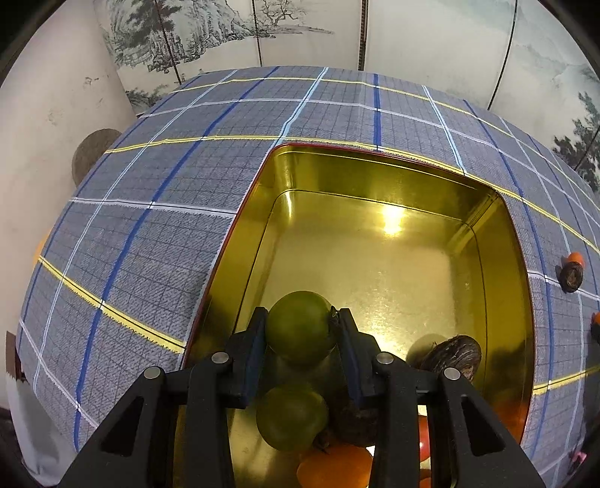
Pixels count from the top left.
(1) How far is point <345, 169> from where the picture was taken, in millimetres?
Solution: 153
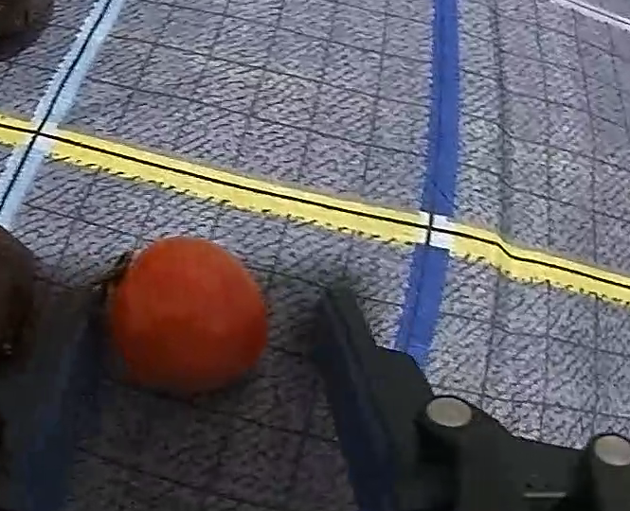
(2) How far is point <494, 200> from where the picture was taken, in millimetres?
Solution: 151
